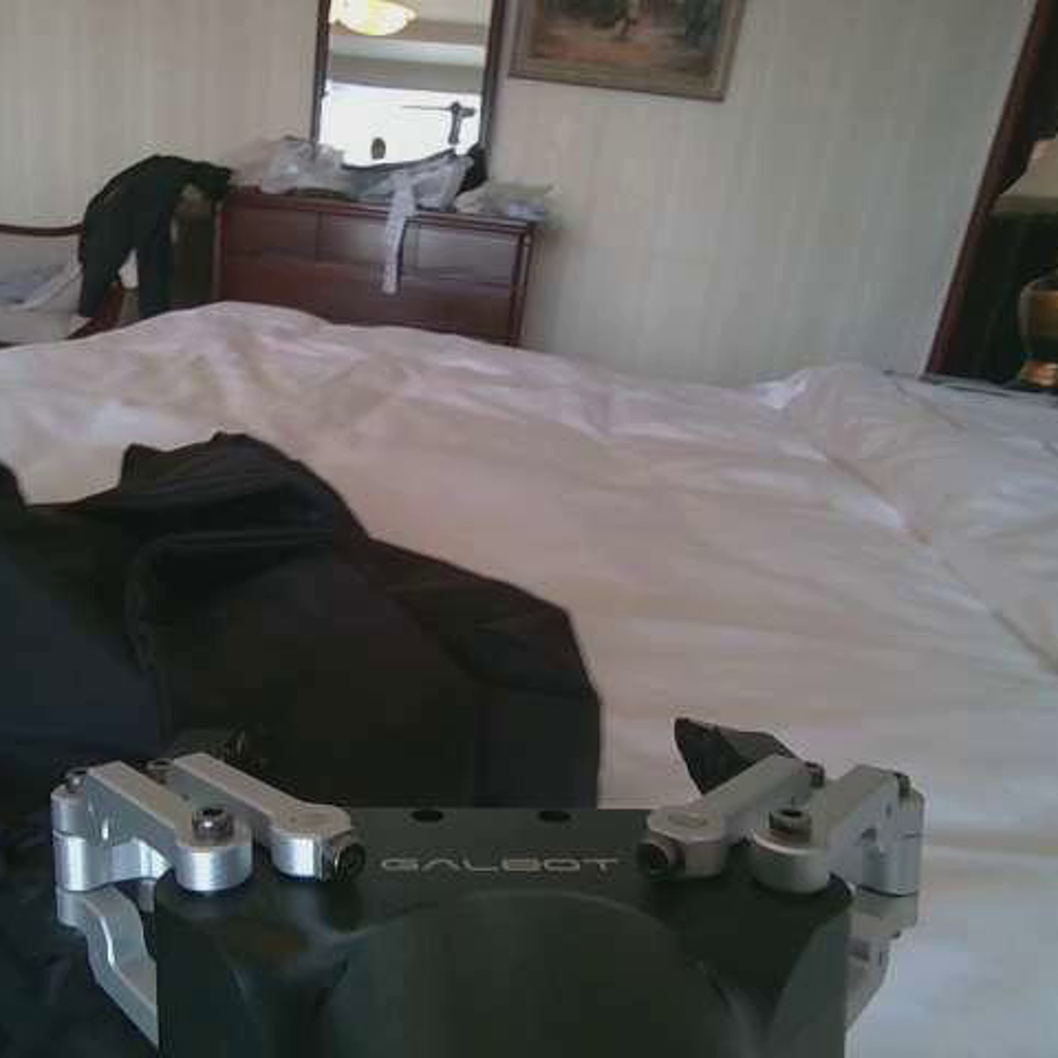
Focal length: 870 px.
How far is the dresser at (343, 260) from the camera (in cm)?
318.6
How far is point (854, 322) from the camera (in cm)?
329.6
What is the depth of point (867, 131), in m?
3.095
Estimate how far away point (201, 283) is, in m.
3.268
